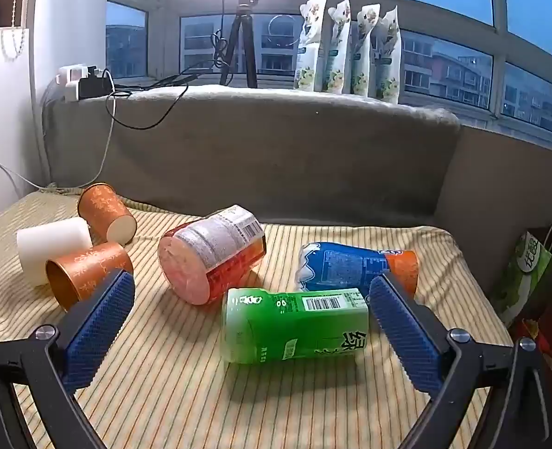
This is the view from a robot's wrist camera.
<question>Quick one: depth of the red cup at <88, 272>?</question>
<answer>23.1 cm</answer>
<question>Quick one: depth of the surface at <365, 418>?</question>
<answer>18.4 cm</answer>
<question>Quick one: depth of the blue cup at <355, 266>?</question>
<answer>27.3 cm</answer>
<question>Quick one: depth of the green cup at <295, 326>?</question>
<answer>21.1 cm</answer>
<question>Quick one: depth of the surface at <127, 262>?</question>
<answer>28.1 cm</answer>
